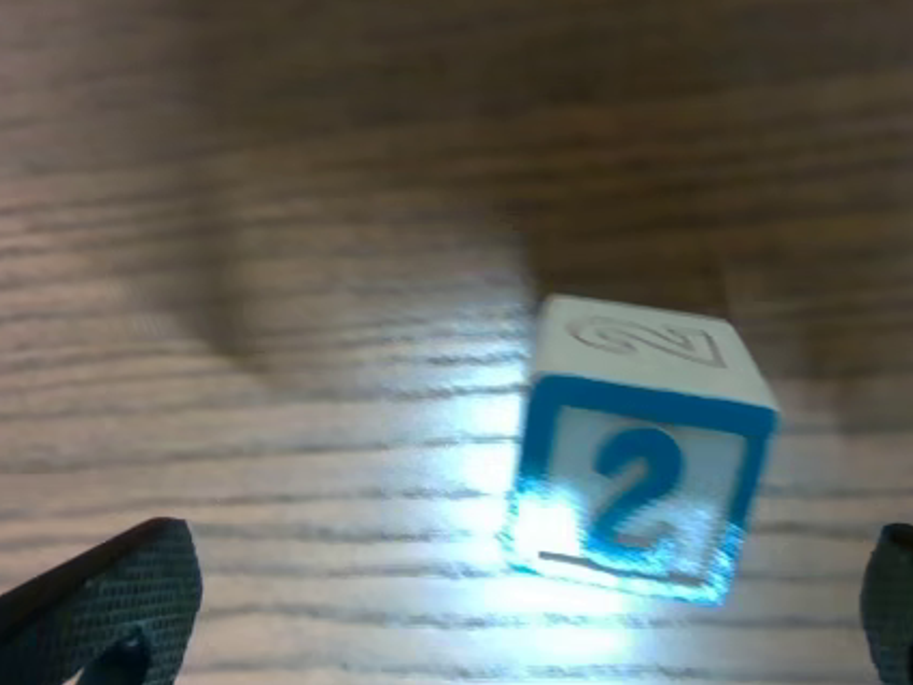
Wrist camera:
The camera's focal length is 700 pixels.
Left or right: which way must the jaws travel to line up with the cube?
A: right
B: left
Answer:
A
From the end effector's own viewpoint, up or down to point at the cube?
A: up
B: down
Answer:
A
